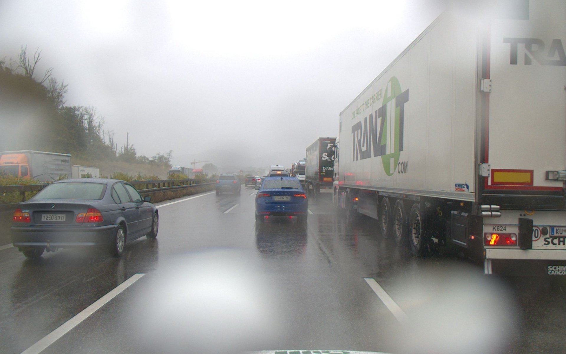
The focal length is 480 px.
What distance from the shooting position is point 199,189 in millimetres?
40586

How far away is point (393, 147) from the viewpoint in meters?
10.9

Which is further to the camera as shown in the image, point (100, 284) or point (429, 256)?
point (100, 284)

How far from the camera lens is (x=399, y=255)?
6.16m

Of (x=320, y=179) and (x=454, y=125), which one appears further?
(x=320, y=179)

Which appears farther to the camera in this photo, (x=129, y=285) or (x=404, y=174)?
(x=404, y=174)

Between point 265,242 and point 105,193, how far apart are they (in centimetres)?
761

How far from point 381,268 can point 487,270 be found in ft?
4.17

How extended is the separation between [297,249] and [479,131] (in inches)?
376

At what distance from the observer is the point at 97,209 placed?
7.72 meters

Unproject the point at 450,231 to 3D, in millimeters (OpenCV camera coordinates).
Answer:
(2101, 700, 6128)

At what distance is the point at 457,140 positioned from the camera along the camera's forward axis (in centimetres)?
619

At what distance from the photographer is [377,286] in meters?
6.64

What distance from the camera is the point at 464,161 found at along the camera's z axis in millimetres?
6194

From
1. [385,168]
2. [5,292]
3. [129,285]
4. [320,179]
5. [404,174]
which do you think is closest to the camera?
[129,285]

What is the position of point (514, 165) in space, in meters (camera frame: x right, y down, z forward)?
(2.93, -0.11, 6.15)

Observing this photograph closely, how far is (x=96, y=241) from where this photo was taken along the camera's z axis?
772 cm

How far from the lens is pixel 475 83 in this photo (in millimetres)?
6222

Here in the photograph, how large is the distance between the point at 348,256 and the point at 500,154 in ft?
83.7

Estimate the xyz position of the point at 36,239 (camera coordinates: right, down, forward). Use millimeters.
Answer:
(-3969, 981, 7534)

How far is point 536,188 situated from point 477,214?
79 centimetres

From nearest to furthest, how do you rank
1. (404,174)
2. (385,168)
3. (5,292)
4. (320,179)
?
(5,292) → (404,174) → (385,168) → (320,179)

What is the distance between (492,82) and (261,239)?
32.9 ft
